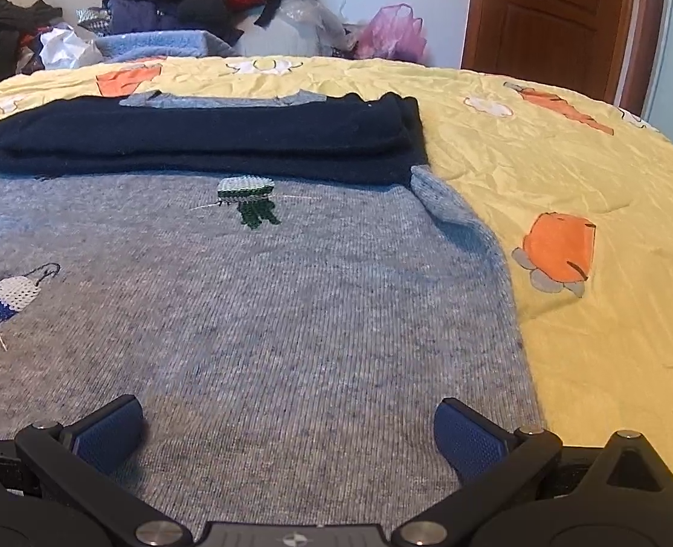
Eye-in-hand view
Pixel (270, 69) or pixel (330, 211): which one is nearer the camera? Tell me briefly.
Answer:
Comparing how far pixel (270, 69) and pixel (330, 211) are from the camera, the nearer is pixel (330, 211).
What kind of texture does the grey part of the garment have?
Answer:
It has a knitted texture with fine ribbed lines running along it.
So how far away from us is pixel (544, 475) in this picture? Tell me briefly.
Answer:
The camera sees pixel (544, 475) at a depth of 3 inches.
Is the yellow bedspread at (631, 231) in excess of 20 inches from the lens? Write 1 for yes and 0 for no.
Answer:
0
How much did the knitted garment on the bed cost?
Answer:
The photo can't show its price.
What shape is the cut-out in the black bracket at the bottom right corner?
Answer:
The cut-out is roughly triangular.
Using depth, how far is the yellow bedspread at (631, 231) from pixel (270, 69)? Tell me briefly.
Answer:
From the yellow bedspread at (631, 231) to pixel (270, 69) it is 19 inches.
